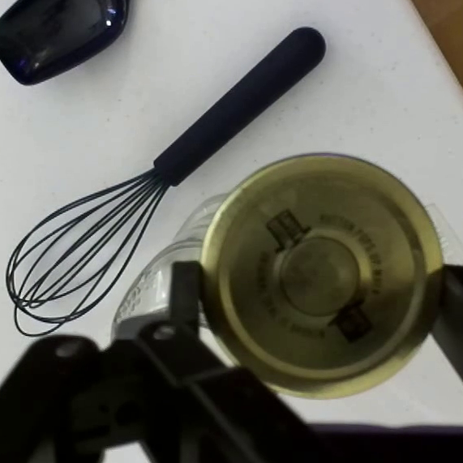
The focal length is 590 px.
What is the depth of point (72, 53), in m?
0.353
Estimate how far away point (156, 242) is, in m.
0.405
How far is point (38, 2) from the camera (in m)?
0.351
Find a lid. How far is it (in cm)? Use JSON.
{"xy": [321, 254], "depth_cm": 15.5}
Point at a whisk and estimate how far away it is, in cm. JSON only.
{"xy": [65, 267], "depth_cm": 42.3}
